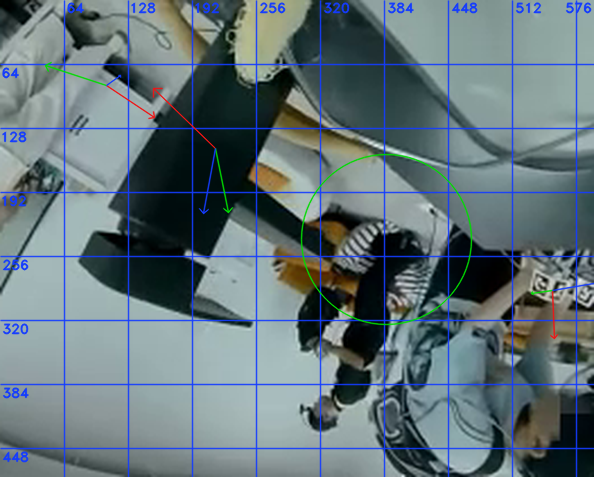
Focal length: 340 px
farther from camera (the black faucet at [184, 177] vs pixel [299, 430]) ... Pixel [299, 430]
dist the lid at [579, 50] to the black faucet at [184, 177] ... 24 cm
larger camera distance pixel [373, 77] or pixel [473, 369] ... Pixel [473, 369]
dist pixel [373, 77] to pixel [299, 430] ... 412 cm
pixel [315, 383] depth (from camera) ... 376 cm
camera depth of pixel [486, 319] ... 98 cm
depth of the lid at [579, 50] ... 16 cm
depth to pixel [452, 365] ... 100 cm
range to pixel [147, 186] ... 14 cm
